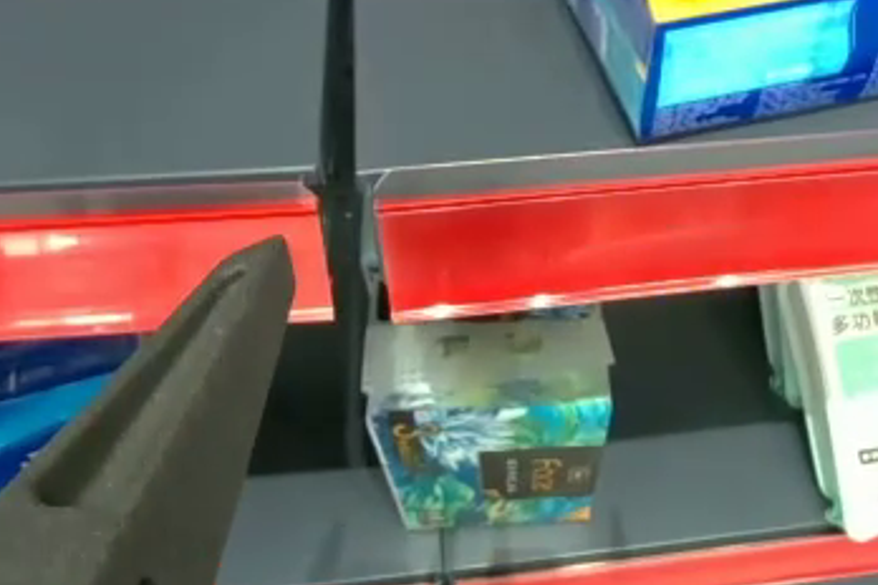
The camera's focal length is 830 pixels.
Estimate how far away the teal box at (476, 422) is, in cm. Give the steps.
Physical size ≈ 13.1 cm
Edge pixels: (369, 430), (608, 414)
Size in the image = √((608 - 369)² + (430 - 414)²) = 240 px
Distance = focal length · physical size / size in the image = 830 · 13.1 / 240 = 45.3 cm
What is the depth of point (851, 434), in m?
0.61
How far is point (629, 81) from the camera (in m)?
0.24
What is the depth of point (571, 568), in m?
0.62
